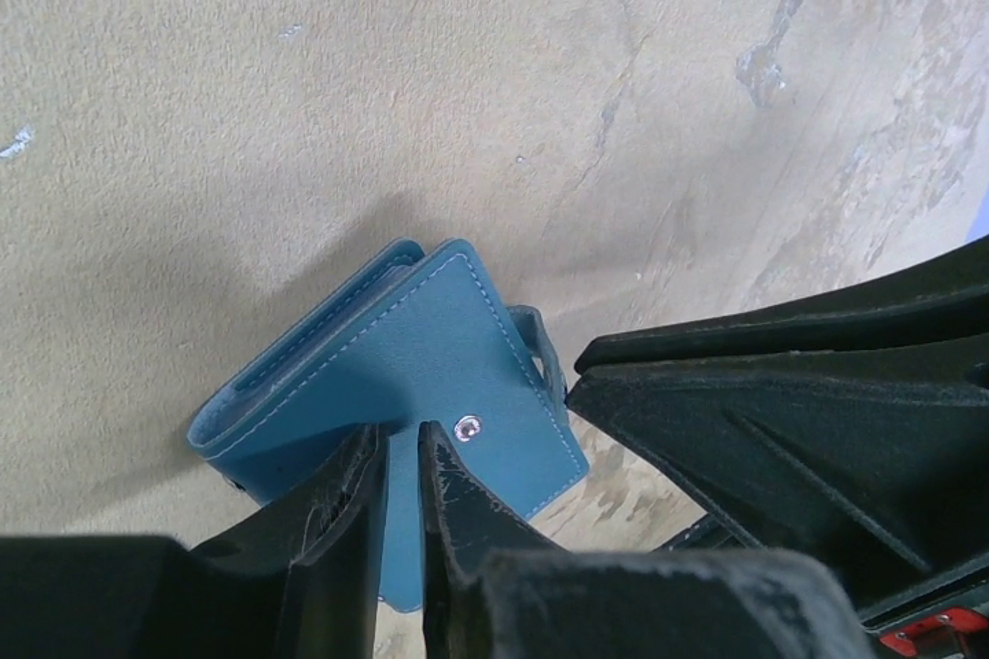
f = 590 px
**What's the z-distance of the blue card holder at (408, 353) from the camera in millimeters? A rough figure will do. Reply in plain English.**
Seen from the camera, the blue card holder lies at a depth of 148 mm.

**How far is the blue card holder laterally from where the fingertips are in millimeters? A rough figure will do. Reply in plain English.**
To line the gripper up with the blue card holder, it needs to move 2 mm to the right.

